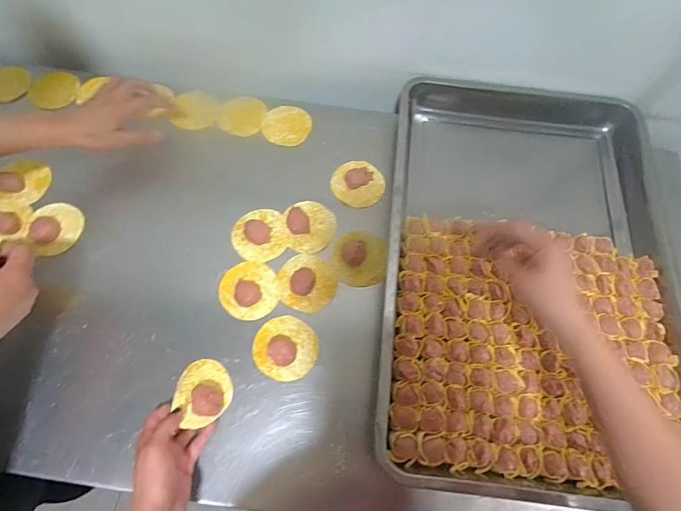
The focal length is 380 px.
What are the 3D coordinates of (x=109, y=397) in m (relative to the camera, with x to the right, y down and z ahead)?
(-0.290, 0.177, 0.473)

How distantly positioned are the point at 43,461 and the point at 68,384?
0.280ft

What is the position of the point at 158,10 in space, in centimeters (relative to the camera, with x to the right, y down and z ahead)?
(-35.0, -47.1, 72.8)

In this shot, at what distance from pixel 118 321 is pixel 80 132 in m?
0.254

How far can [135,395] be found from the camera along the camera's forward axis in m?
0.477

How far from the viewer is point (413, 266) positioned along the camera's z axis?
20.56 inches

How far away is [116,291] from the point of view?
52.2 cm

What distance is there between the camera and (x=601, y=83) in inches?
26.61

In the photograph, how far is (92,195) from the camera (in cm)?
64.7

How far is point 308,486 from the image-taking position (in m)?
0.443

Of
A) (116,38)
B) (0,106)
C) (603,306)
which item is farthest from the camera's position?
(116,38)

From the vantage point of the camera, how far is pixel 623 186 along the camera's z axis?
599 mm

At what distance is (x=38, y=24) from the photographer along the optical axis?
0.645 meters

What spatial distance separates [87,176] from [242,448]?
1.670 ft

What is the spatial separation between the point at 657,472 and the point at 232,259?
514 mm

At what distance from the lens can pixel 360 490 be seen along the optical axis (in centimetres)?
43.9

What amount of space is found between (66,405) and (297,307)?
12.02 inches

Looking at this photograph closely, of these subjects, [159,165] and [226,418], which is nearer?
[226,418]

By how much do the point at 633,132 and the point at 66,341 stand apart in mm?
886

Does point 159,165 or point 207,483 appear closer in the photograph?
point 207,483

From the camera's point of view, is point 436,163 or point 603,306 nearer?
point 603,306

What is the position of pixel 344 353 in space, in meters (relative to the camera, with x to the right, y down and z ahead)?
(0.006, 0.130, 0.501)

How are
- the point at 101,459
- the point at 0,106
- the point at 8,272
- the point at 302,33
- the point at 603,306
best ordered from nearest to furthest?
the point at 8,272, the point at 101,459, the point at 603,306, the point at 0,106, the point at 302,33
